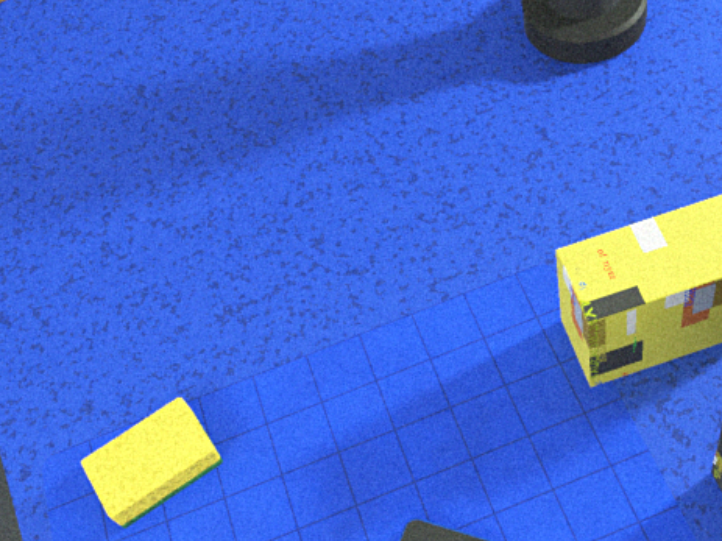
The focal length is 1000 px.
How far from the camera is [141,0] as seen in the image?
1.101 m

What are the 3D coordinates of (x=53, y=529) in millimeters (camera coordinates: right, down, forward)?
(-232, 197, 782)

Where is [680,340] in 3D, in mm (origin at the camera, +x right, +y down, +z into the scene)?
(237, 52, 724)

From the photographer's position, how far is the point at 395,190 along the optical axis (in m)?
0.891

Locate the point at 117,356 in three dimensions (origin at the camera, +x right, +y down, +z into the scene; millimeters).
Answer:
(-202, 72, 857)

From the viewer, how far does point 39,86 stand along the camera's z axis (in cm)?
105.8

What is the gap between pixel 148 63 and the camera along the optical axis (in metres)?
1.045

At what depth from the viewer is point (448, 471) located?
73.8cm

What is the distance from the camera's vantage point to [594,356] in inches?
27.91

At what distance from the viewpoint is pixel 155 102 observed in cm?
101.3

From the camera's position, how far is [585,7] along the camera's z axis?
89.7cm

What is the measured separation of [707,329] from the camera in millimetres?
721
